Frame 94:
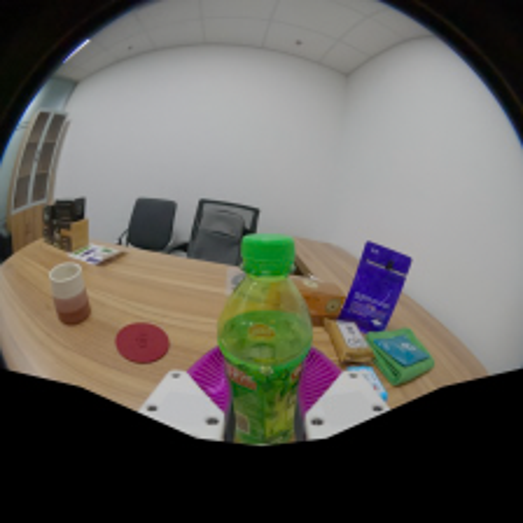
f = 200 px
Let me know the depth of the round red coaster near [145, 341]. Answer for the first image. about 9.8 inches
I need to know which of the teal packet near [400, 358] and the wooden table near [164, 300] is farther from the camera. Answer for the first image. the wooden table
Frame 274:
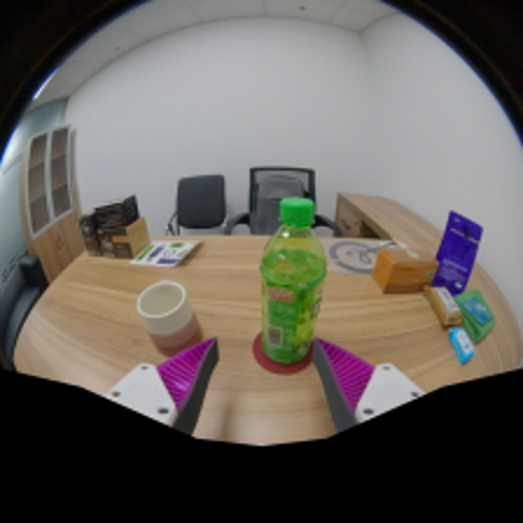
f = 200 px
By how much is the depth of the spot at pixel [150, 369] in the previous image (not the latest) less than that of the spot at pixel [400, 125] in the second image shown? 27.9 inches
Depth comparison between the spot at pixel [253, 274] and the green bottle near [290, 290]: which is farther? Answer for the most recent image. the spot at pixel [253, 274]
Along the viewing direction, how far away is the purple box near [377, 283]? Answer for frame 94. about 15.2 inches
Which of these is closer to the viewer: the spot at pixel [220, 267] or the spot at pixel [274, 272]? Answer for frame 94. the spot at pixel [274, 272]
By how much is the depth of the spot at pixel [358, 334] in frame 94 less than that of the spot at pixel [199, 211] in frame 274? 40.7 inches
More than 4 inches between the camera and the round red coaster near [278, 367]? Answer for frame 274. yes
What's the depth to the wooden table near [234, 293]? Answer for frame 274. about 14.9 inches
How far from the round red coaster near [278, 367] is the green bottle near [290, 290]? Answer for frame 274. about 5.2 inches
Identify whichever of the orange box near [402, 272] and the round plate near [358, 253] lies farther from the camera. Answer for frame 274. the round plate
